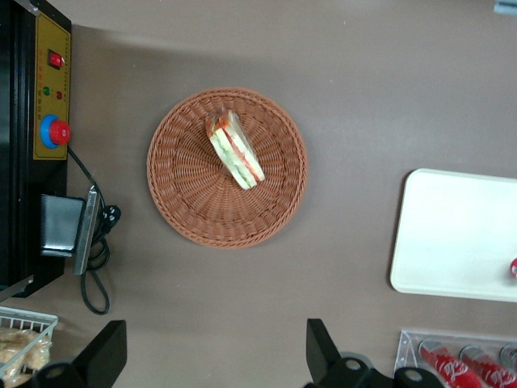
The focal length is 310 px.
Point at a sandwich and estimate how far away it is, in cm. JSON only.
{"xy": [234, 149], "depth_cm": 52.4}
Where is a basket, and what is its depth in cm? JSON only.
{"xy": [194, 202], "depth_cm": 61.3}
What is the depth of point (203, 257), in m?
0.641
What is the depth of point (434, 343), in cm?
68.6
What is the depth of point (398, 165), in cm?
64.5
